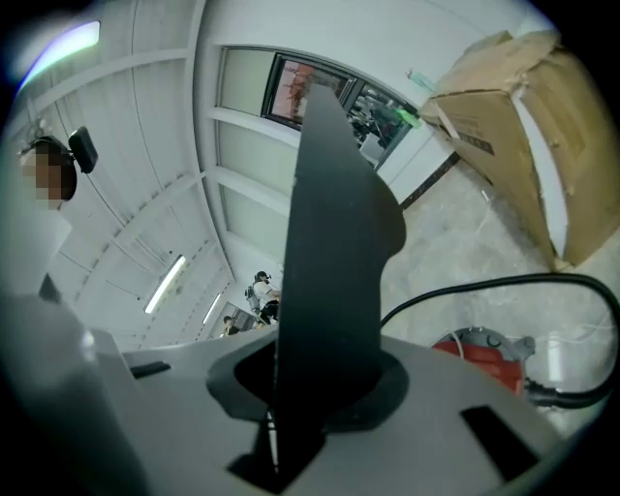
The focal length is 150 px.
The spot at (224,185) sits 7.2ft from the camera.
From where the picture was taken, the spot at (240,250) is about 11.6ft away.
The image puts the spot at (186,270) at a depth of 9.0ft.
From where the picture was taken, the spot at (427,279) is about 2.6ft away.
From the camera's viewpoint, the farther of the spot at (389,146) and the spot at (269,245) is the spot at (269,245).
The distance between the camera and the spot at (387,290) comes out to 3.7ft.
